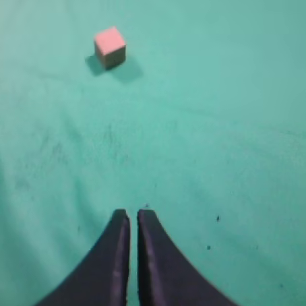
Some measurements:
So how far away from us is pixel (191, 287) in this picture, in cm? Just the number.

7.3

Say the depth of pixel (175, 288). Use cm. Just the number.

7.2

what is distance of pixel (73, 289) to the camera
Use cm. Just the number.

7.0

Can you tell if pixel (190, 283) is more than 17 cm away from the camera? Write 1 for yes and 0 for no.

0

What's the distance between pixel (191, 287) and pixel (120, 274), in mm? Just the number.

16

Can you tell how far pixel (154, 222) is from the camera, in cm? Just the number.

10.6

